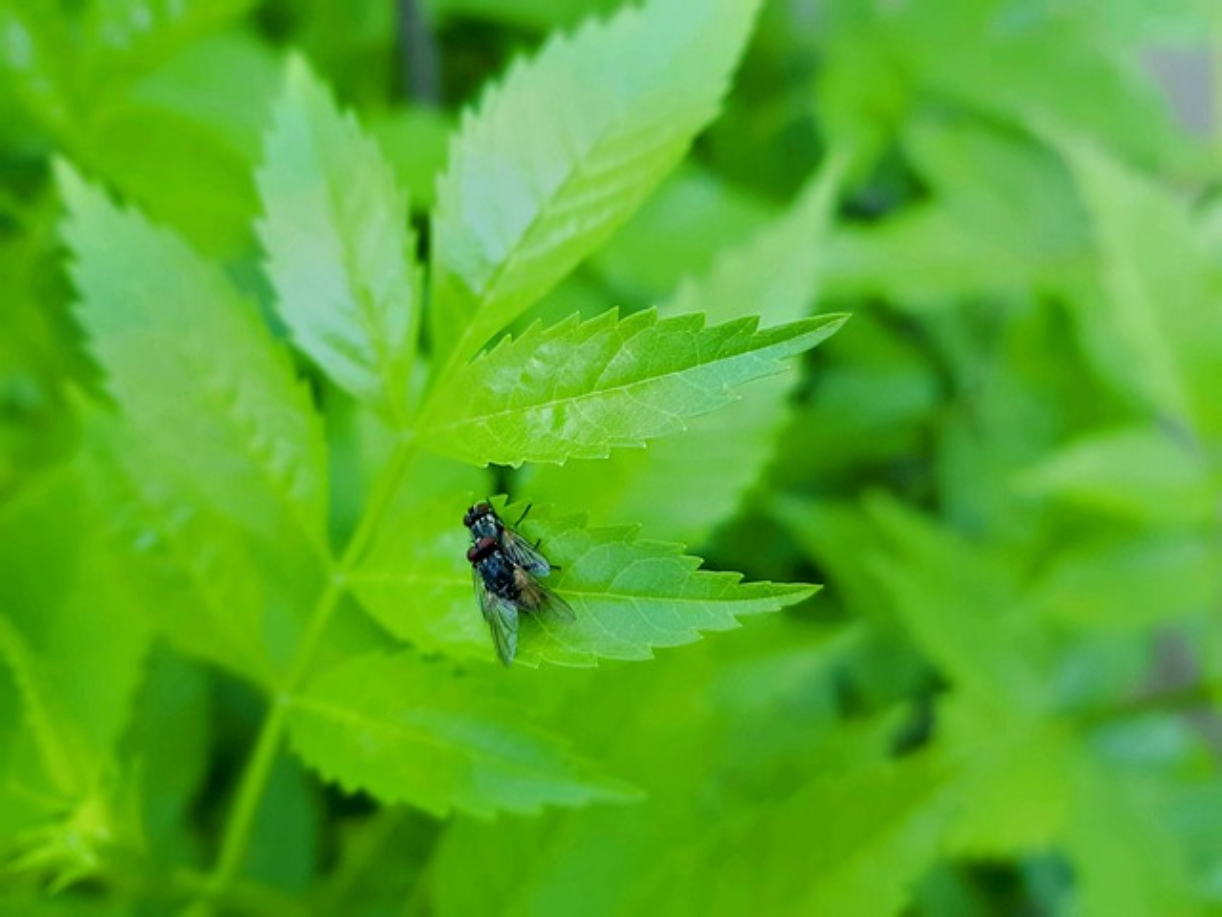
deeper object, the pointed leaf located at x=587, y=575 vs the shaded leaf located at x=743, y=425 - the shaded leaf
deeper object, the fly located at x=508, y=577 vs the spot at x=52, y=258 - the spot at x=52, y=258
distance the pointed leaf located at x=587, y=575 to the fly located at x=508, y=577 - 1.1 cm
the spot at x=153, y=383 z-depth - 13.6 cm
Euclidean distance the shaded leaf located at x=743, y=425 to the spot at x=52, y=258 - 8.0 cm
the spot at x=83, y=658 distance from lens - 15.4 cm
